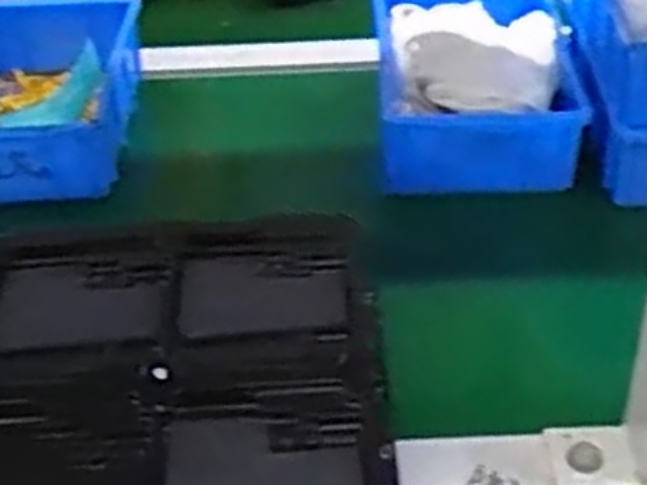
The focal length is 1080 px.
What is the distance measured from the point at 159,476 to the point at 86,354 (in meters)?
0.100

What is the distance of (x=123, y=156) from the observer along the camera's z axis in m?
0.740

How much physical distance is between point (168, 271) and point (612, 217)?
0.304m

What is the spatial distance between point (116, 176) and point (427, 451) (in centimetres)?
32.1

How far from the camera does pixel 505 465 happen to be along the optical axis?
1.747ft

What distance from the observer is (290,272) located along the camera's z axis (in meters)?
0.612

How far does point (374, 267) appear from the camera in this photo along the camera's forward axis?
28.06 inches

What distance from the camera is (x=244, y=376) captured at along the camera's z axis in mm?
544

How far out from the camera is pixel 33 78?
0.838 metres

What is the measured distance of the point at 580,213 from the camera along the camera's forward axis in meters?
0.722

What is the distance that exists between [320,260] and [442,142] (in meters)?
0.129

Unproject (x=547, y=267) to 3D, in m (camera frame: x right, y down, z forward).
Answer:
(0.155, 0.017, 0.740)

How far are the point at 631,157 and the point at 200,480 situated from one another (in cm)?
36.8

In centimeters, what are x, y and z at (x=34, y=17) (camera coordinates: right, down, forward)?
(-21.1, -16.5, 80.1)

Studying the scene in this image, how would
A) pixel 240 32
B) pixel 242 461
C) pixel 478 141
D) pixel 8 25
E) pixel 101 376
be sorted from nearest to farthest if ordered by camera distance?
pixel 242 461
pixel 101 376
pixel 478 141
pixel 8 25
pixel 240 32

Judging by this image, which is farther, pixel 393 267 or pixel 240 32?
pixel 240 32

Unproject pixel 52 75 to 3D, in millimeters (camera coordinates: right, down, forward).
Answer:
(-211, -130, 849)

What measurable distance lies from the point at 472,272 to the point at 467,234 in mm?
28

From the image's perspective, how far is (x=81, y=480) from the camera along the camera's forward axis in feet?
1.647

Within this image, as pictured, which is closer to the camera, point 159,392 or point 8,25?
point 159,392

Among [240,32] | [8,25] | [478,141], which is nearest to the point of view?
[478,141]

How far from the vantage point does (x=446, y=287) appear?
0.721 metres

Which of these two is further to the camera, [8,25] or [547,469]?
[8,25]
